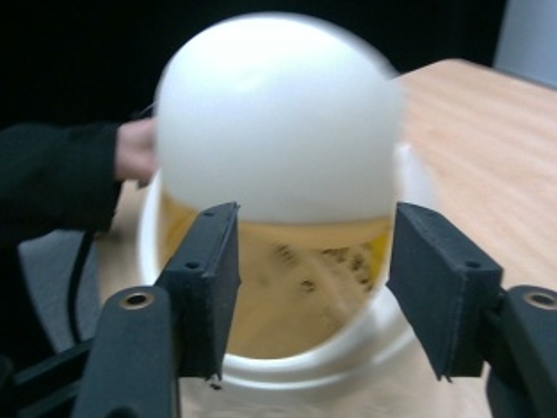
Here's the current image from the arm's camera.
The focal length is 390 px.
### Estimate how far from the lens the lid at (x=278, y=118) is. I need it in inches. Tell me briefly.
The lid at (x=278, y=118) lies at roughly 4.6 inches from the camera.

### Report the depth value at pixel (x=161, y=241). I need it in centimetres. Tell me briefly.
The depth of pixel (x=161, y=241) is 16.2 centimetres.

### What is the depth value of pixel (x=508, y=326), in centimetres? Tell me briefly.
The z-distance from the camera to pixel (x=508, y=326) is 6.4 centimetres.

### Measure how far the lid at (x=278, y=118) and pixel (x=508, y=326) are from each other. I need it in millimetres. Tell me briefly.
The real-world distance between the lid at (x=278, y=118) and pixel (x=508, y=326) is approximately 81 millimetres.

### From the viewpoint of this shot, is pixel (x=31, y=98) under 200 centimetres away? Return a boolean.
True

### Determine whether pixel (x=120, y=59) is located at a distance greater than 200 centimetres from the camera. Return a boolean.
False

